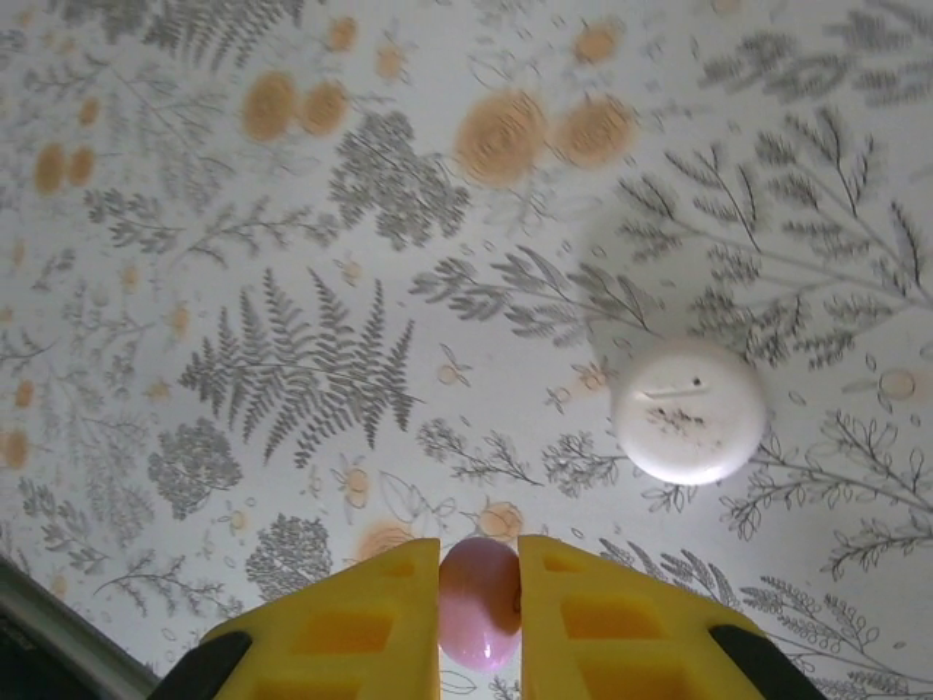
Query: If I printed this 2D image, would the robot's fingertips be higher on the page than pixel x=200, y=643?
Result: yes
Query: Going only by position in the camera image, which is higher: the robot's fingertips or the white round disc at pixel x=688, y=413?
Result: the white round disc at pixel x=688, y=413
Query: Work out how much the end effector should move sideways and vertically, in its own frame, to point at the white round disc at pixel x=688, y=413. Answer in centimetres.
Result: right: 7.0 cm, then down: 2.4 cm
